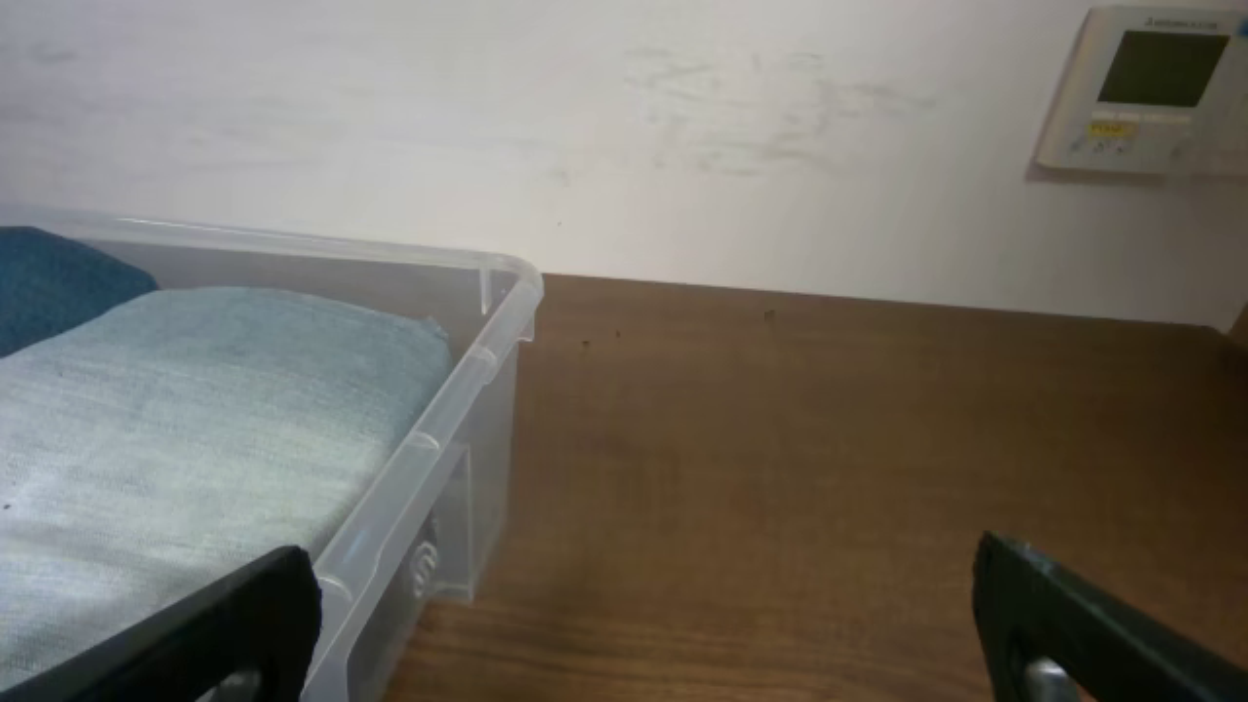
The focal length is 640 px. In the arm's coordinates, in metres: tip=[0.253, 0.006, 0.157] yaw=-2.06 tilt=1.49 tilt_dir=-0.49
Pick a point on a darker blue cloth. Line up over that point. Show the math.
Darker blue cloth: at (67, 281)
Spot straight below the gripper: below the image
Error right in the image ≈ -0.247 m
Error up in the image ≈ 0.191 m
Image right, in the arm's axes = (cos(yaw), sin(yaw)) = (cos(-2.06), sin(-2.06)) = (-0.470, -0.883)
Image up, in the arm's axes = (-sin(yaw), cos(yaw)) = (0.883, -0.470)
Move = error right × image right + error up × image up = -0.247 × (-0.470, -0.883) + 0.191 × (0.883, -0.470) = (0.285, 0.128) m
New position = tip + move = (0.253, 0.006) + (0.285, 0.128) = (0.538, 0.134) m
Distance to move = √(0.285² + 0.128²) = 0.312 m
Lined up already (within 0.02 m)? 0.312 ≥ 0.02, so no
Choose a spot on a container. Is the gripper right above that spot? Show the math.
Container: at (461, 447)
Spot straight below the gripper: below the image
Error right in the image ≈ -0.049 m
Error up in the image ≈ 0.101 m
Image right, in the arm's axes = (cos(yaw), sin(yaw)) = (cos(-2.06), sin(-2.06)) = (-0.470, -0.883)
Image up, in the arm's axes = (-sin(yaw), cos(yaw)) = (0.883, -0.470)
Move = error right × image right + error up × image up = -0.049 × (-0.470, -0.883) + 0.101 × (0.883, -0.470) = (0.112, -0.004) m
New position = tip + move = (0.253, 0.006) + (0.112, -0.004) = (0.365, 0.002) m
Distance to move = √(0.112² + (-0.004)²) = 0.112 m
Lined up (within 0.02 m)? 0.112 ≥ 0.02, so no
